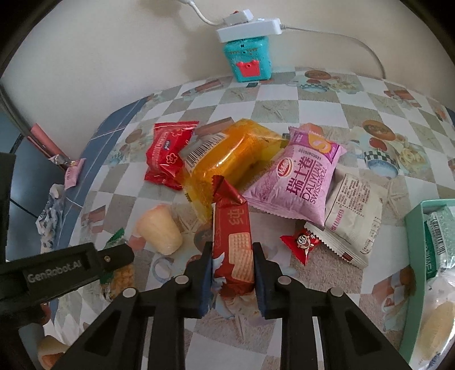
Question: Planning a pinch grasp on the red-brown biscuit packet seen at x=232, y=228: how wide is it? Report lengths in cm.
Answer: about 2.4 cm

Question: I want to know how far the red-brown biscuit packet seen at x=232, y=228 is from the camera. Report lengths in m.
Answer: about 0.113 m

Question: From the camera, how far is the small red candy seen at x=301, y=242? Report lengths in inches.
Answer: about 4.7 in

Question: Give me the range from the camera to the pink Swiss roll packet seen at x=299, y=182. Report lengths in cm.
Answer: about 11.7 cm

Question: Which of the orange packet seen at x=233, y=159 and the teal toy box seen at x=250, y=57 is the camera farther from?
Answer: the teal toy box

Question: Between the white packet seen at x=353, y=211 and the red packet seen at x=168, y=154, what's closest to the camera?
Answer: the white packet

